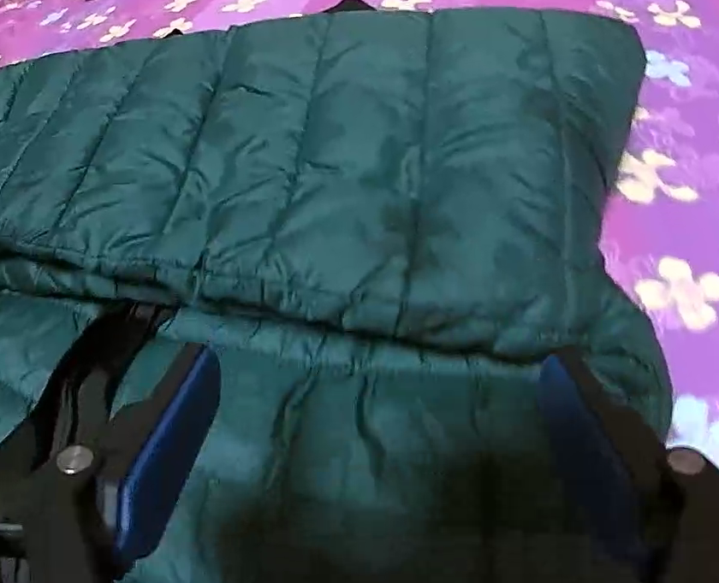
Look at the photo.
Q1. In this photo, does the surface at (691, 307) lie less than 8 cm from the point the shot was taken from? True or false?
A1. false

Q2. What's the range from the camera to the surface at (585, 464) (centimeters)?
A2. The camera is 8.6 cm from the surface at (585, 464).

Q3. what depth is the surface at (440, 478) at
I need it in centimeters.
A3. The camera is 15.5 cm from the surface at (440, 478).

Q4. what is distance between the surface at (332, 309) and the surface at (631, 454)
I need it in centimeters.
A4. The distance is about 10.5 cm.

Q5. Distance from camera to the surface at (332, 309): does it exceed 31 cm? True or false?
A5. false

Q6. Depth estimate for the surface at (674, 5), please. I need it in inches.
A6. Close to 12.7 in.

